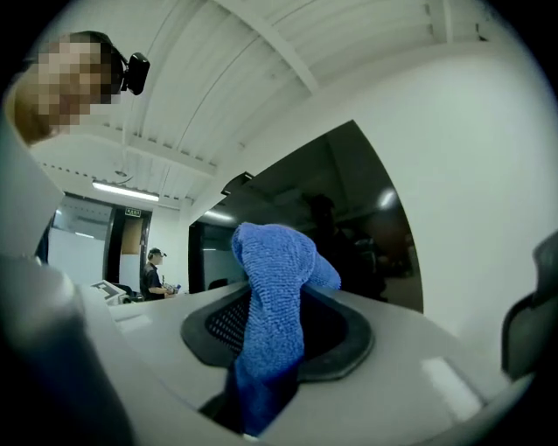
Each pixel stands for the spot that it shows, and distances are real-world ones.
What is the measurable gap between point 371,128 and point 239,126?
142.9 centimetres

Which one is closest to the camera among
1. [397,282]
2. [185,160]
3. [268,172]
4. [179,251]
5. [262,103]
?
[397,282]

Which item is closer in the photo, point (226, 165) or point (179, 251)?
point (226, 165)

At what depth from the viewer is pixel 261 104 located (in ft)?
3.733

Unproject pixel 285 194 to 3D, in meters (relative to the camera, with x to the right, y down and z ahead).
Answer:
(0.021, -0.093, 0.425)

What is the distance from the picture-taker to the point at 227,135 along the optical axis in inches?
57.70

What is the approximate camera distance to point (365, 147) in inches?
11.11

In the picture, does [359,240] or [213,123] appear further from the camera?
[213,123]

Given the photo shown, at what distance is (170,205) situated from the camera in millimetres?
2558

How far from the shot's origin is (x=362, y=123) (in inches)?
25.81

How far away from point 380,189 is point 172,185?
3123 millimetres

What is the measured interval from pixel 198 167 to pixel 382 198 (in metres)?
2.206

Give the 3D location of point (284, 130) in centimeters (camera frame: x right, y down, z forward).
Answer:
(5.4, -89.9, 112.8)

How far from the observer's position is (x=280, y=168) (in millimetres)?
456

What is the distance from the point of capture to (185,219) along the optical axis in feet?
8.717

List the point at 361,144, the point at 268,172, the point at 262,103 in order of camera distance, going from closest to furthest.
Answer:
the point at 361,144, the point at 268,172, the point at 262,103

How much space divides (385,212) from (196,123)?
1.925 m

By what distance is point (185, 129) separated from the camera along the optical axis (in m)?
1.221

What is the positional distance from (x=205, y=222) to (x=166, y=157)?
4.754 ft

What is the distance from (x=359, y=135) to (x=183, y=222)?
10.956 ft

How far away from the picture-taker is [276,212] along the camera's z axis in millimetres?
439

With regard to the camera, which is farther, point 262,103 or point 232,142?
point 232,142

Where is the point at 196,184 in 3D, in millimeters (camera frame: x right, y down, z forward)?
(-1641, -747, 2320)
